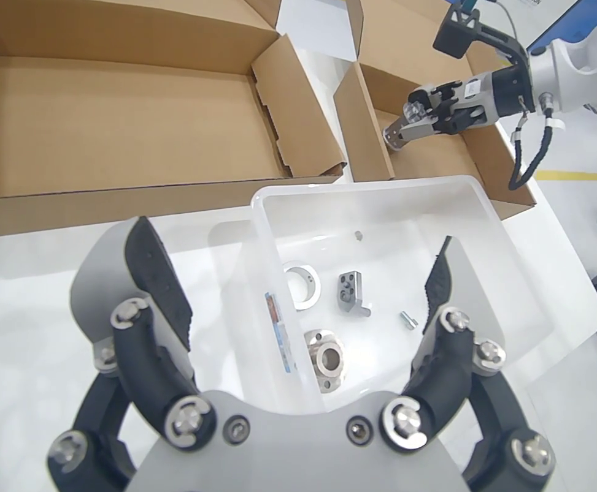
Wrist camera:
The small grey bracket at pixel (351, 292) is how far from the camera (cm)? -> The small grey bracket at pixel (351, 292) sits about 31.6 cm away.
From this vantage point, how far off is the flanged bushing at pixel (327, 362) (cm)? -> The flanged bushing at pixel (327, 362) sits about 28.4 cm away.
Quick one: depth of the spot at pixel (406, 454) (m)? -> Roughly 0.058 m from the viewpoint.
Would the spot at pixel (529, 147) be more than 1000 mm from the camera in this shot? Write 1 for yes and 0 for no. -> 1
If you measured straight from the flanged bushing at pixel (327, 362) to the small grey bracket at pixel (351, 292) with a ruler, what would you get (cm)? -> About 7.4 cm.
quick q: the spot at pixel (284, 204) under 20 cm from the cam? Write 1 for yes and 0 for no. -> 0
